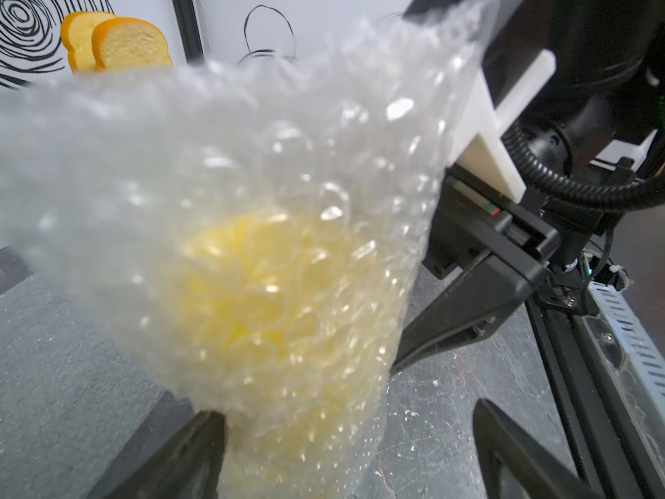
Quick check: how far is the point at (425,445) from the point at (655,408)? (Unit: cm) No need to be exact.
Roughly 23 cm
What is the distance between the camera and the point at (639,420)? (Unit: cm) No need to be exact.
Roughly 24 cm
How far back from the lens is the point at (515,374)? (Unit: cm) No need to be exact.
Roughly 28 cm
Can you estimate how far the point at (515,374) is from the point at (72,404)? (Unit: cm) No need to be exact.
Roughly 42 cm
